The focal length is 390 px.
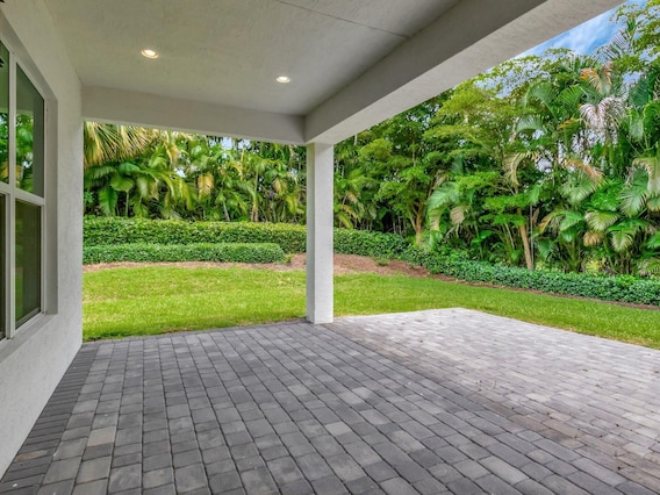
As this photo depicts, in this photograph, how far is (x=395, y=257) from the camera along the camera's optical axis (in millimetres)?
13834

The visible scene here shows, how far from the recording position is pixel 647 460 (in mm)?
2282

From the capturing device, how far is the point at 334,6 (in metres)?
2.87

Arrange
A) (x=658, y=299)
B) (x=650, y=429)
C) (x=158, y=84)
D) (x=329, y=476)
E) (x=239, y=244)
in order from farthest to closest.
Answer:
(x=239, y=244) → (x=658, y=299) → (x=158, y=84) → (x=650, y=429) → (x=329, y=476)

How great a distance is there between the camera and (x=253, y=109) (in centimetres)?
524

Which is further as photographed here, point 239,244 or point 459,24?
point 239,244

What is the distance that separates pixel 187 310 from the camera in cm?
670

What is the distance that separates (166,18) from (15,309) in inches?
95.1

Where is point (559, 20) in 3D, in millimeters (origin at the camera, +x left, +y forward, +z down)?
(-1446, 2446, -1431)

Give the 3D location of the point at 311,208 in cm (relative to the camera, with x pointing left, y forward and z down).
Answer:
(27, 577, -58)

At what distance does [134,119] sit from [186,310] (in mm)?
3356

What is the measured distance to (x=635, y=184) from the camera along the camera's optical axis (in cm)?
783

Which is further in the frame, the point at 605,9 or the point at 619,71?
the point at 619,71

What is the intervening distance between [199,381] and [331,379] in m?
1.18

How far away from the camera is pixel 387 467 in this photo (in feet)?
7.09

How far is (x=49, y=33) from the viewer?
3.05 metres

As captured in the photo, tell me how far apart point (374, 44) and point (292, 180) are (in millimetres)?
10928

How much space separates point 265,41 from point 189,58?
847 millimetres

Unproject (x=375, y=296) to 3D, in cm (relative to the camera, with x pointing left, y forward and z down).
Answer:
(-104, 873, 111)

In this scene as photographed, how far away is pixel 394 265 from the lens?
43.7 ft

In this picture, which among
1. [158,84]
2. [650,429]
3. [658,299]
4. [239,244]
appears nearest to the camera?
[650,429]

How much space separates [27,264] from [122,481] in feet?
6.01

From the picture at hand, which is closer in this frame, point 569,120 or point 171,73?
point 171,73
